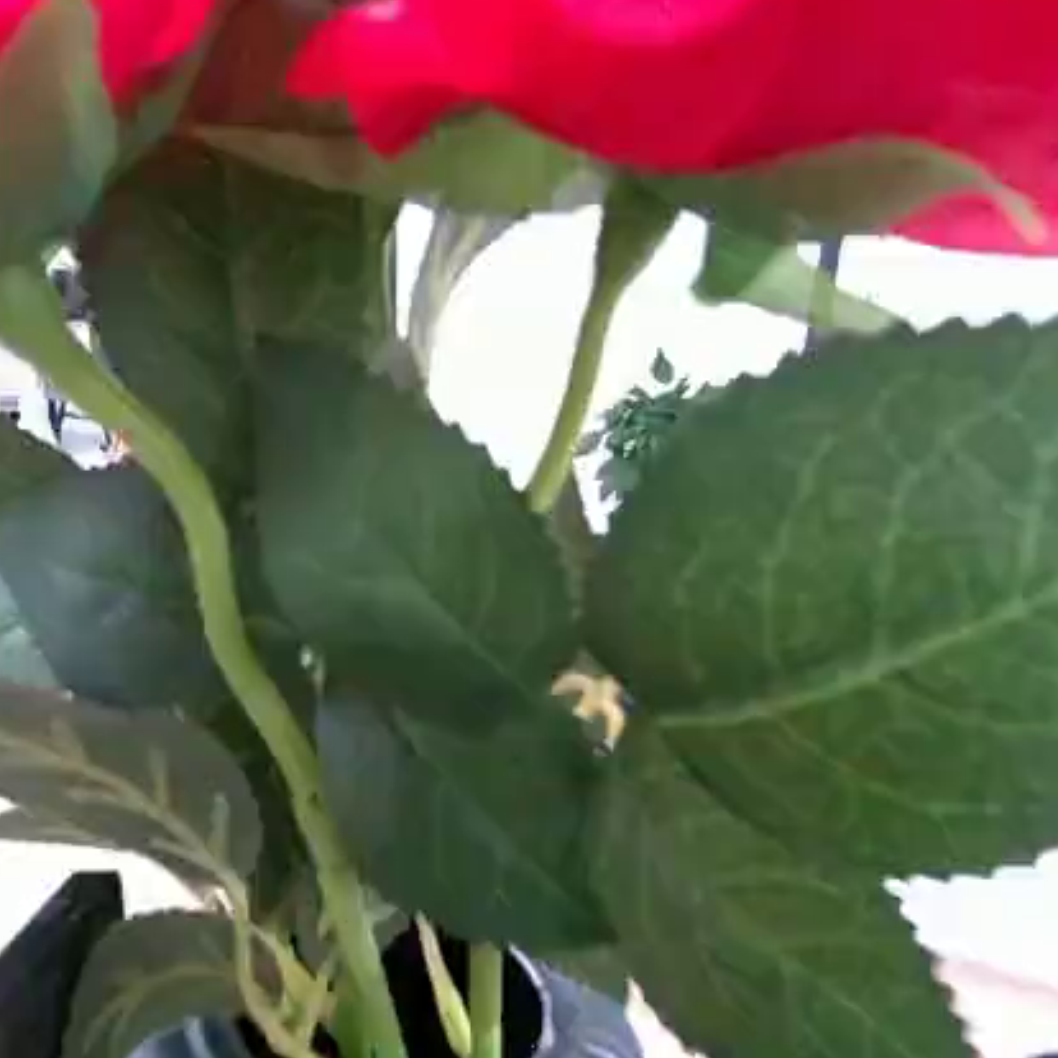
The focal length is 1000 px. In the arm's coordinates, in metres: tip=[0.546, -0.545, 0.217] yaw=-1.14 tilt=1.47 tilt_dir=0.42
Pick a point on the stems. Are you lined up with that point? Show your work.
Stems: at (313, 808)
Spot straight below the gripper: (407, 1036)
Offset right in the image ≈ -0.015 m
Offset up in the image ≈ -0.019 m (as if seen from straight overhead; perspective puts the point's pixel above the landing spot)
Image right, in the arm's axes = (cos(yaw), sin(yaw)) = (cos(-1.14), sin(-1.14)) = (0.418, -0.909)
Image up, in the arm's axes = (-sin(yaw), cos(yaw)) = (0.909, 0.418)
Move = offset right * image right + offset up * image up = -0.015 * (0.418, -0.909) + (-0.019) * (0.909, 0.418) = (-0.024, 0.006) m
Target = tip + move = (0.546, -0.545) + (-0.024, 0.006) = (0.522, -0.539) m
Length of the move = sqrt((-0.024)^2 + 0.006^2) = 0.025 m
Lined up (within 0.02 m)? 0.025 >= 0.02, so no
